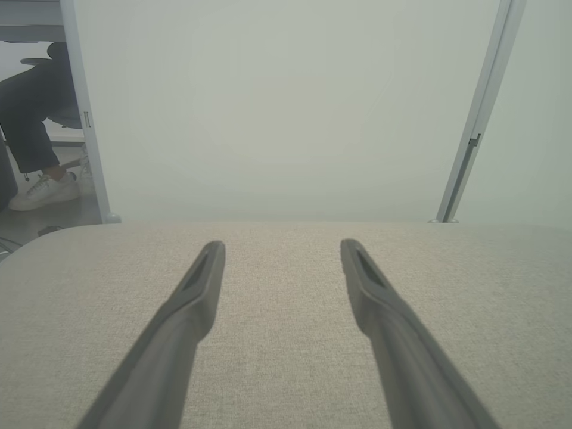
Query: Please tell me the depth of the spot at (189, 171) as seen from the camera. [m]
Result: Depth: 0.797 meters.
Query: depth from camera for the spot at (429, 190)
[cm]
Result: Maybe 89.8 centimeters.
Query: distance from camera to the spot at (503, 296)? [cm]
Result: Depth: 35.0 centimeters.
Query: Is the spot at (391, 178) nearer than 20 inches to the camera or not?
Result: No.
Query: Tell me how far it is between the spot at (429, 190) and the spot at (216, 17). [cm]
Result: About 74.1 centimeters.
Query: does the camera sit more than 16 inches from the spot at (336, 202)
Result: Yes.
